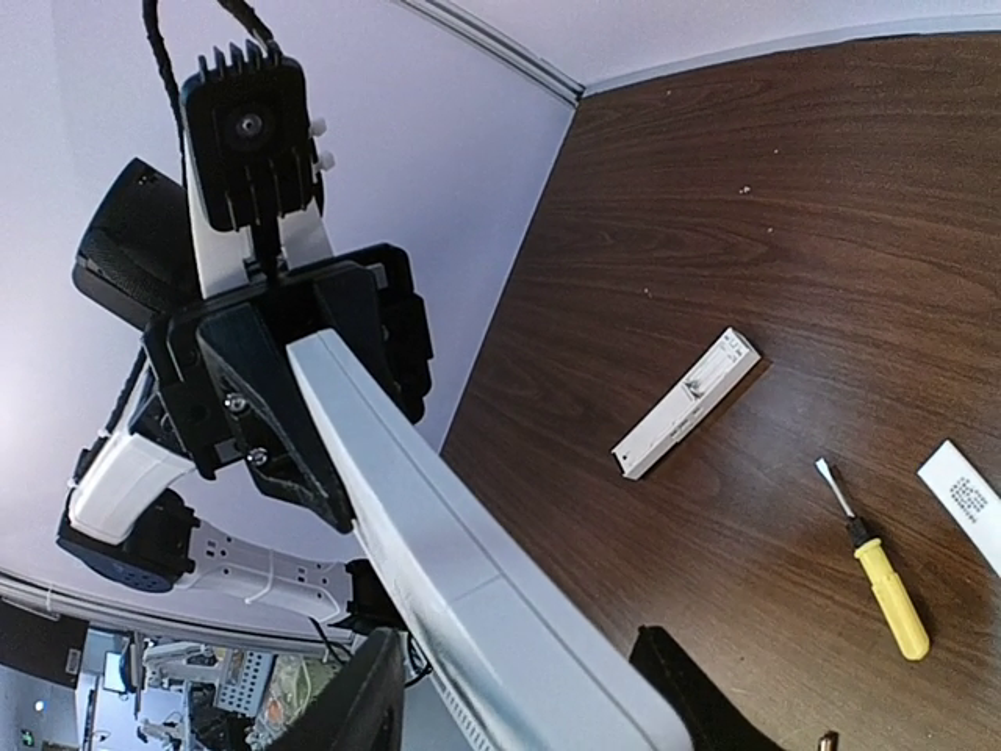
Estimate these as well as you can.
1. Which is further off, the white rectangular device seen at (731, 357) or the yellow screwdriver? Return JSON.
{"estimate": "white rectangular device"}
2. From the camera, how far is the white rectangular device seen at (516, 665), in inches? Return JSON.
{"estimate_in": 2.3}
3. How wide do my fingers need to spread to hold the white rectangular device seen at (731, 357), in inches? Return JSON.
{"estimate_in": 1.4}
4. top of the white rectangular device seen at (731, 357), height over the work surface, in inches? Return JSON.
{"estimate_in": 1.0}
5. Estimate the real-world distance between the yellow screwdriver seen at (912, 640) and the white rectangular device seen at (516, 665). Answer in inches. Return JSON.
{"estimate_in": 12.0}
